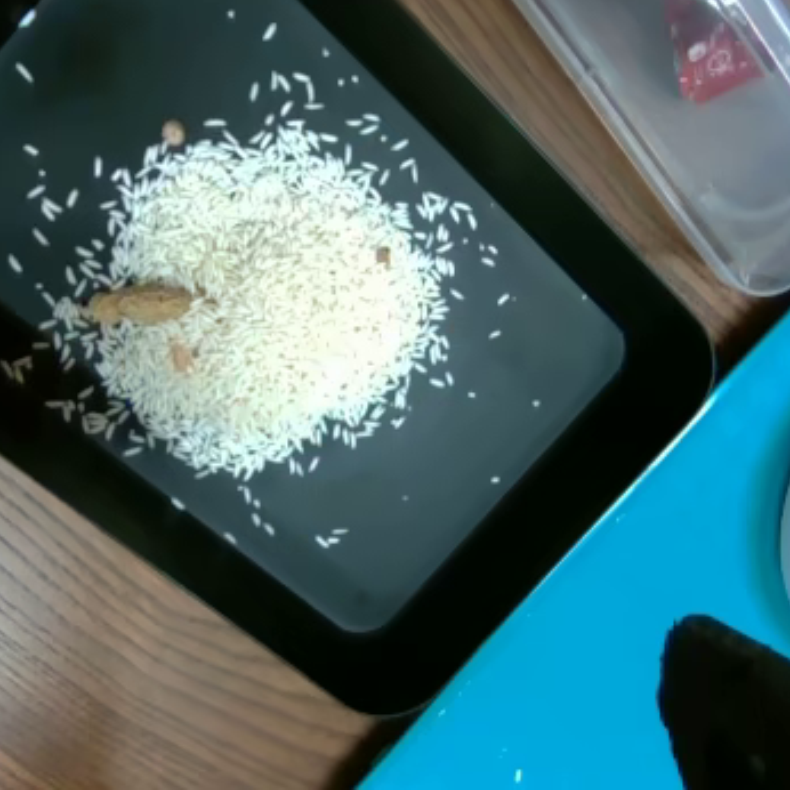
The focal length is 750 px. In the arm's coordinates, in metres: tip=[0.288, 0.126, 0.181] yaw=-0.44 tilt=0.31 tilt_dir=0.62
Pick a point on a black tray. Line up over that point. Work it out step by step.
Black tray: pixel (377, 610)
Going straight down, the gripper lands at: (230, 382)
Gap right in the picture ≈ 0.061 m
Gap up in the picture ≈ -0.099 m
Picture right, in the arm's axes = (cos(yaw), sin(yaw)) = (cos(-0.44), sin(-0.44)) = (0.905, -0.426)
Picture up, in the arm's axes = (-sin(yaw), cos(yaw)) = (0.426, 0.905)
Move = gap right · picture right + gap up · picture up = 0.061 · (0.905, -0.426) + (-0.099) · (0.426, 0.905) = (0.013, -0.116) m
New position = tip + move = (0.288, 0.126) + (0.013, -0.116) = (0.301, 0.010) m
Length of the move = √(0.013² + (-0.116)²) = 0.117 m
Lined up before moving (within 0.02 m)? 0.117 ≥ 0.02, so no
